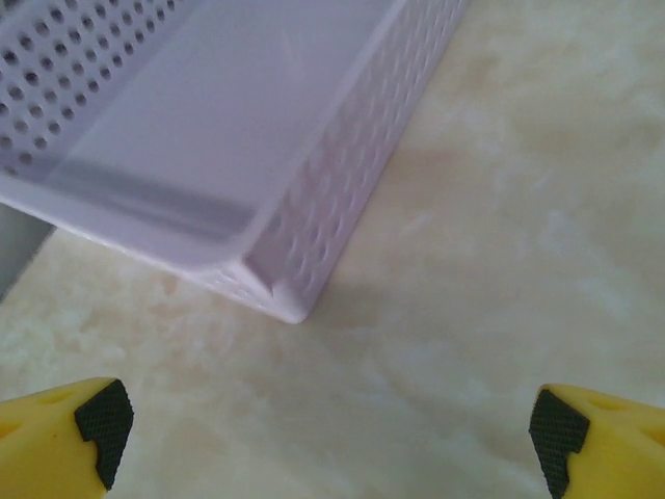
The spot at pixel (235, 186) lies at a distance from the lilac basket at pixel (281, 281) of about 0.113m.
The z-distance from the camera to the lilac basket at pixel (281, 281) is 0.151m.
Measured point to point, the spot at pixel (319, 351) and the spot at pixel (587, 17) are 0.260m apart.
The spot at pixel (577, 408) lies at roughly 0.078m from the camera.
Depth comparison of the spot at pixel (177, 51) and the spot at pixel (620, 166): the farther is the spot at pixel (177, 51).
The spot at pixel (443, 401) is at a depth of 0.161m.
The vector from the spot at pixel (577, 408) to the spot at pixel (443, 401) has a length of 0.088m.
